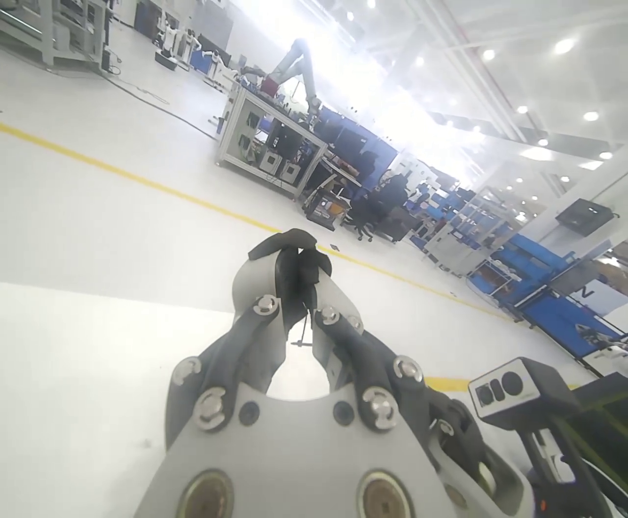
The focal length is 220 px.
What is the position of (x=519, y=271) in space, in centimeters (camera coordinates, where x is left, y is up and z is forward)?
(-530.1, -34.3, 534.1)

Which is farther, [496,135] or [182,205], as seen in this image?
[496,135]

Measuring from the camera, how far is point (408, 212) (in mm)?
4420

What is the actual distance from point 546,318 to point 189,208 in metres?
7.874

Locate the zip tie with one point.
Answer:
[304,332]

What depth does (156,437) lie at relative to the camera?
240 millimetres

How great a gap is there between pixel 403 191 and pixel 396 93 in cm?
663.6

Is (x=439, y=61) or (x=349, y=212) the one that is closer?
(x=349, y=212)

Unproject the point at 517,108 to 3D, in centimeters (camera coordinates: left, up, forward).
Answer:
(-646.2, 447.9, 656.9)

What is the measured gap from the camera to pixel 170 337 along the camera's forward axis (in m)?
0.325

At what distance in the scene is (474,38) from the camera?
5894 mm

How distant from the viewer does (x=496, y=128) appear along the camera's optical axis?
282.15 inches

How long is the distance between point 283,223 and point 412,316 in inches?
71.32

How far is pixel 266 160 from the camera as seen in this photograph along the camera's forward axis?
292.6cm

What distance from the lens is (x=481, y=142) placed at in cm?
741.6

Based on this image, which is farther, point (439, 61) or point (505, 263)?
point (439, 61)

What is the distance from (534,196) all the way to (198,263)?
935.1cm

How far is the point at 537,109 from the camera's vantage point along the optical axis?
20.495ft
